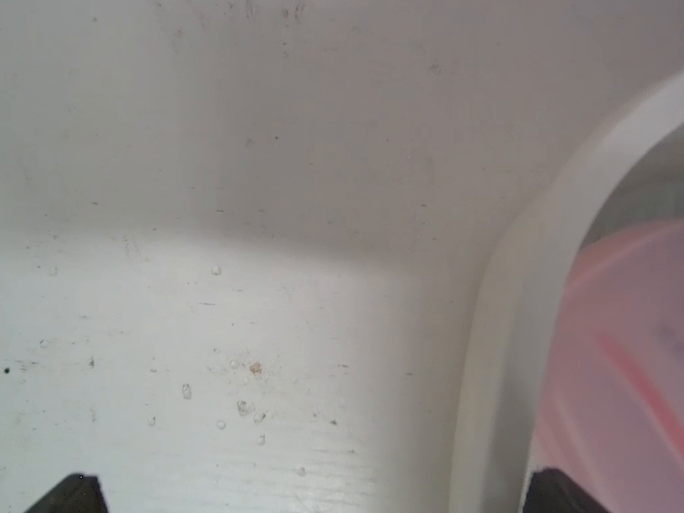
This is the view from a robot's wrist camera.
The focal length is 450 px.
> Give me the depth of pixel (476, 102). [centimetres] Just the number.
16.5
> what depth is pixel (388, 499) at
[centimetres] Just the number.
17.7
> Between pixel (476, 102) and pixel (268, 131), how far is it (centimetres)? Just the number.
7.7
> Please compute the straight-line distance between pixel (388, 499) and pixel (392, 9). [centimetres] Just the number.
17.2
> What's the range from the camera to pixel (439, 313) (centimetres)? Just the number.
17.0
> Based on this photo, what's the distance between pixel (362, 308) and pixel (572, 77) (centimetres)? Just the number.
11.0
